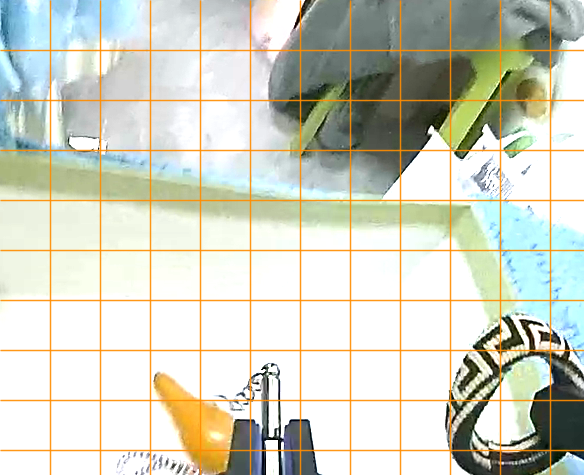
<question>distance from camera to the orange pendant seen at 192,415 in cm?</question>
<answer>23.6 cm.</answer>
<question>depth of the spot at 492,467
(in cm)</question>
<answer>13.7 cm.</answer>
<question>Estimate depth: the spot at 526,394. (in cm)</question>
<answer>20.5 cm.</answer>
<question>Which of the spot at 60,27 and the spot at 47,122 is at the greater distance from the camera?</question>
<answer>The spot at 47,122.</answer>
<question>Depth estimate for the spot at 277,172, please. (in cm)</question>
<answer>100.2 cm.</answer>
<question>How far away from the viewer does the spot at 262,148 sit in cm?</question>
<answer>103.0 cm.</answer>
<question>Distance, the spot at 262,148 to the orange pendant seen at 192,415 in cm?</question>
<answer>83.4 cm.</answer>
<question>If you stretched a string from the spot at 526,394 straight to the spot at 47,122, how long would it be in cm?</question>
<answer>55.8 cm.</answer>
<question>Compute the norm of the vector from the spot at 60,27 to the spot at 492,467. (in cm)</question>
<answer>45.1 cm.</answer>
